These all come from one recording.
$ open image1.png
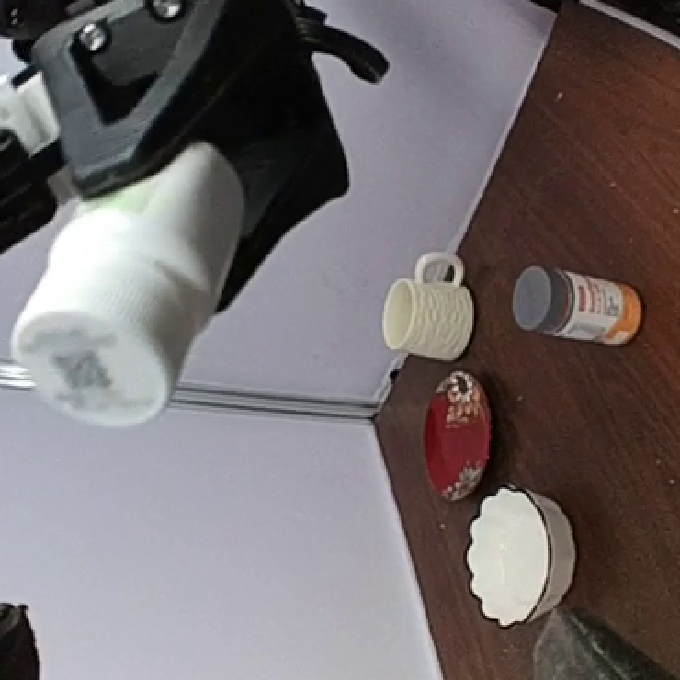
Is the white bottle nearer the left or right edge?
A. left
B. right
A
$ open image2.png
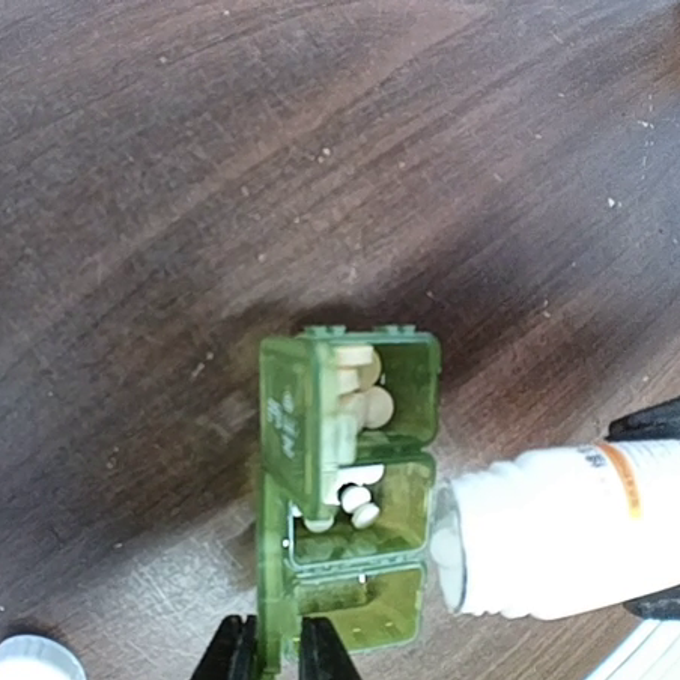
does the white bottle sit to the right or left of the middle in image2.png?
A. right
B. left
A
